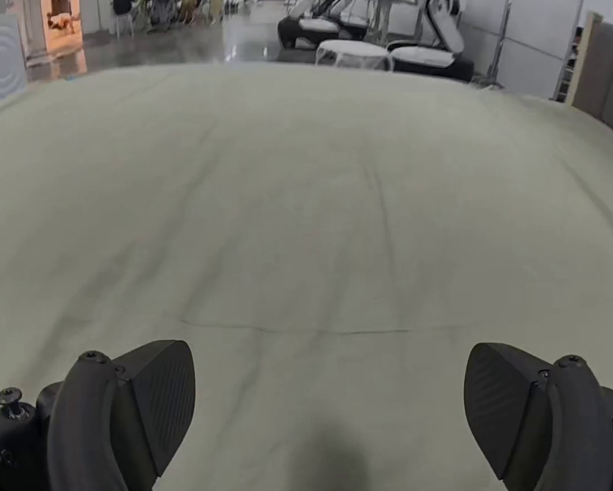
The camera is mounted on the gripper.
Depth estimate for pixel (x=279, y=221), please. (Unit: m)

0.283 meters

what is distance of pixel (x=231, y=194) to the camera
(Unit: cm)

30.9 centimeters

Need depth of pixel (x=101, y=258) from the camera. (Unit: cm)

23.4 centimeters

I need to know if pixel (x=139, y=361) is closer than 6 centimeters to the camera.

no

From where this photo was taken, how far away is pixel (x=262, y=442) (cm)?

15.0 centimeters

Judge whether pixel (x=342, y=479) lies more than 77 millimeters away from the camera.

yes

